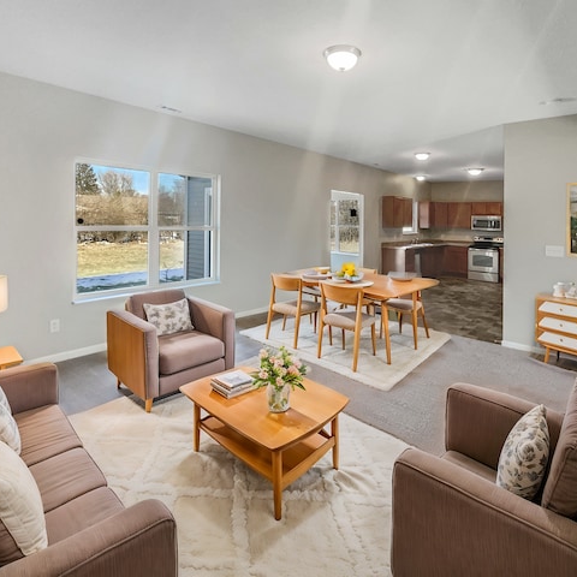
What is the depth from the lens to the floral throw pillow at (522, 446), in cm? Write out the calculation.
Opposite edges: (541, 404), (514, 494)
True size across the view: about 32.0 cm
Size in pixels = sqrt((541 - 514)^2 + (494 - 404)^2) = 94 px
Focal length: about 390 px
Distance = focal length * true size / size in pixels = 390 * 32.0 / 94 = 132.8 cm
